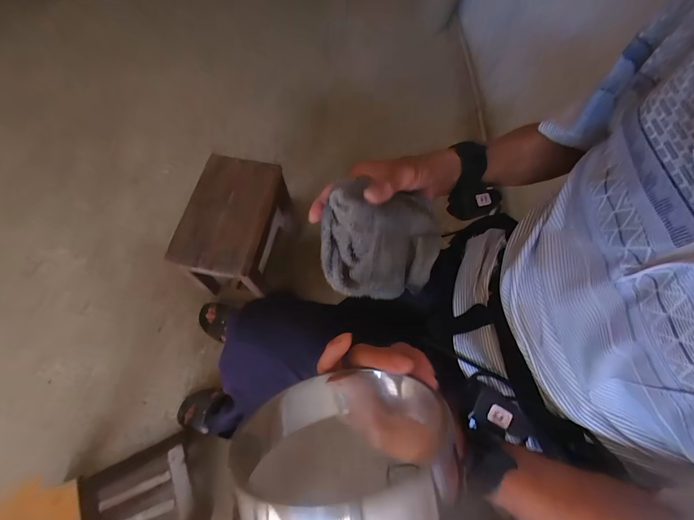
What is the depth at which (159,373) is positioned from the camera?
955 millimetres

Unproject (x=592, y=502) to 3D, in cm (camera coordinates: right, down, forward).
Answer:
(20.9, 20.7, 26.3)

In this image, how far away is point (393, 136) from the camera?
1036mm

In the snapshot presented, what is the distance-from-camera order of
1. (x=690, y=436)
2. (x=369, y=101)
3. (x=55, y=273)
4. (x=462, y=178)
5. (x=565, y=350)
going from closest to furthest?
(x=690, y=436), (x=565, y=350), (x=462, y=178), (x=369, y=101), (x=55, y=273)

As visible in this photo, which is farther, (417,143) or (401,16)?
(417,143)

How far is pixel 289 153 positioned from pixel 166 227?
650mm

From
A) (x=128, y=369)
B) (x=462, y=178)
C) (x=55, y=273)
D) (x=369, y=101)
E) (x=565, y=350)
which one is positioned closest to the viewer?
(x=565, y=350)

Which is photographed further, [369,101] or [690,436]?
[369,101]

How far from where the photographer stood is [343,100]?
825mm

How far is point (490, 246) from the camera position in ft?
1.522

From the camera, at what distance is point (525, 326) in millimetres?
334

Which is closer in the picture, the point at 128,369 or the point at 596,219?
the point at 596,219

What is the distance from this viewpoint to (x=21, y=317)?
3.605 feet

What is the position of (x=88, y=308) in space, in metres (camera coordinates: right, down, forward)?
(-0.851, 0.161, 1.019)

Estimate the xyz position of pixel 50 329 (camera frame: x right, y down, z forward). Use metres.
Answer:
(-0.961, 0.225, 1.002)

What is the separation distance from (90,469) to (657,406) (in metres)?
1.191

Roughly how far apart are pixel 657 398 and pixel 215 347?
3.348ft

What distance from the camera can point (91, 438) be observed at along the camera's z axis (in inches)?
34.23

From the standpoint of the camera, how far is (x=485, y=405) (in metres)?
0.283

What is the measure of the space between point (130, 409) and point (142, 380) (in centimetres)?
8.1

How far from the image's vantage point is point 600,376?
27.3 centimetres

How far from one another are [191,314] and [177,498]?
0.469 m

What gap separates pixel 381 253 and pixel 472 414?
17.4 cm
